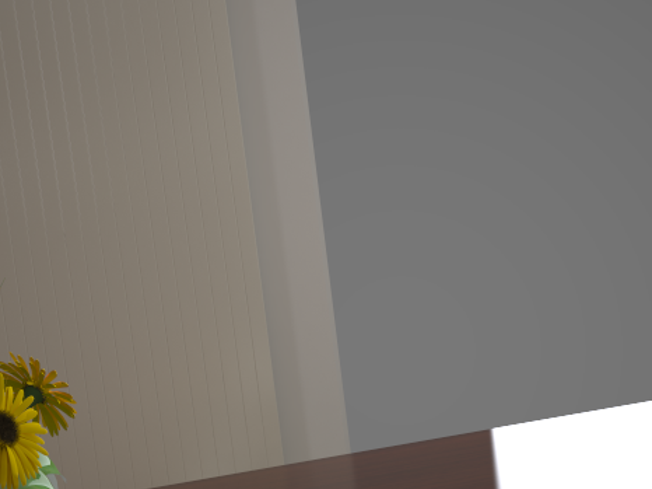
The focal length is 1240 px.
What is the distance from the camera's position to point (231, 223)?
3798 millimetres

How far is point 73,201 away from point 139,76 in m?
0.42

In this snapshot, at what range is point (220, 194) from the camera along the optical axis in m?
3.78

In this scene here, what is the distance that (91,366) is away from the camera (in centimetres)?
378

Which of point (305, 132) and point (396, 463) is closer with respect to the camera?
point (396, 463)

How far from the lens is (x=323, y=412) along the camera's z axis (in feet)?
13.0

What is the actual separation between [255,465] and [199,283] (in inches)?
23.4

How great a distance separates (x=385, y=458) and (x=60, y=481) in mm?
2620

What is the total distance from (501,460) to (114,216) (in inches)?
102

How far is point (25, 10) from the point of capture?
12.0 ft

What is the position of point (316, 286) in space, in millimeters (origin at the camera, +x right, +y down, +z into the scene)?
(-27, 132, 3928)

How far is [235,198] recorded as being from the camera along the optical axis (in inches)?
149

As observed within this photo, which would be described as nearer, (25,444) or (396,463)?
(25,444)

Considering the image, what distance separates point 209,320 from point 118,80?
77 centimetres

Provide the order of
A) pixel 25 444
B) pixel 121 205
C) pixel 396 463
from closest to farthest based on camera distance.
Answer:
pixel 25 444
pixel 396 463
pixel 121 205

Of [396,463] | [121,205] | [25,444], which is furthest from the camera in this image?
[121,205]

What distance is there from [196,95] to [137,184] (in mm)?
318

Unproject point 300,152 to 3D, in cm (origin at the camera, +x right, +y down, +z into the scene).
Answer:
(-8, -29, 388)

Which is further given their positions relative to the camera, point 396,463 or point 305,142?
point 305,142

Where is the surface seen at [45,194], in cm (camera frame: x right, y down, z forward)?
(-83, -15, 371)

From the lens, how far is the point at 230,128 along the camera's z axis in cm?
377

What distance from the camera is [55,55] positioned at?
3.68m

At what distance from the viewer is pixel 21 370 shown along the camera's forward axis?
3.55 ft
